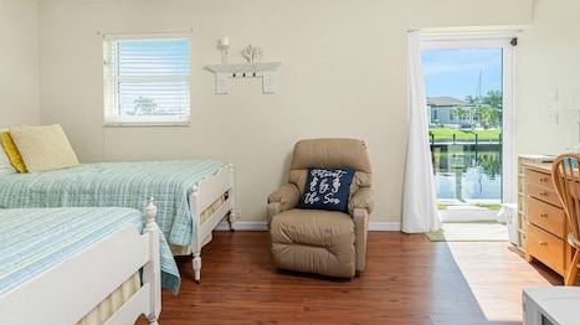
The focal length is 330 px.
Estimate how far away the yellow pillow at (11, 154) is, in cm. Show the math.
Edges: (2, 131), (22, 173)
True span ≈ 39.9 cm
Span in pixels = √((22 − 2)² + (173 − 131)²) = 47 px
Distance from the camera = focal length × true span / span in pixels = 330 × 39.9 / 47 = 280.1 cm
